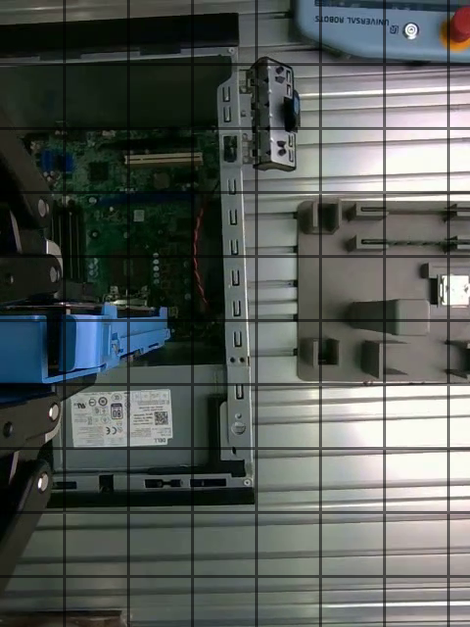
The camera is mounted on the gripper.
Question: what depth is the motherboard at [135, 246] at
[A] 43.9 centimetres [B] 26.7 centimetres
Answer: [A] 43.9 centimetres

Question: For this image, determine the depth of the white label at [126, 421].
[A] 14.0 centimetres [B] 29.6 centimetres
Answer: [B] 29.6 centimetres

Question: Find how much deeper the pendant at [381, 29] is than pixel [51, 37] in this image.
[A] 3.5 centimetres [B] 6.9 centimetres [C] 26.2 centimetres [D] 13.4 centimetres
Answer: [D] 13.4 centimetres

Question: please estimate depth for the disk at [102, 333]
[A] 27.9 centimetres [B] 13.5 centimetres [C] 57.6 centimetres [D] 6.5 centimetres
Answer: [B] 13.5 centimetres

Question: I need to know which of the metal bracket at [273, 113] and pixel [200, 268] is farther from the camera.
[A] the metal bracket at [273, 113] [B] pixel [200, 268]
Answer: [B] pixel [200, 268]

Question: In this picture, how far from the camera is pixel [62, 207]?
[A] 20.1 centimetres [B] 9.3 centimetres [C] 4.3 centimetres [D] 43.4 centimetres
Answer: [D] 43.4 centimetres

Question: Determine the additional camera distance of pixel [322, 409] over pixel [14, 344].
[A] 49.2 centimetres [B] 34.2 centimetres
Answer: [B] 34.2 centimetres

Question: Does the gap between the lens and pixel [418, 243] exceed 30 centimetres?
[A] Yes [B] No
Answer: [A] Yes

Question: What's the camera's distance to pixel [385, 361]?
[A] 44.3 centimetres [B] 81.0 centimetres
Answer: [A] 44.3 centimetres

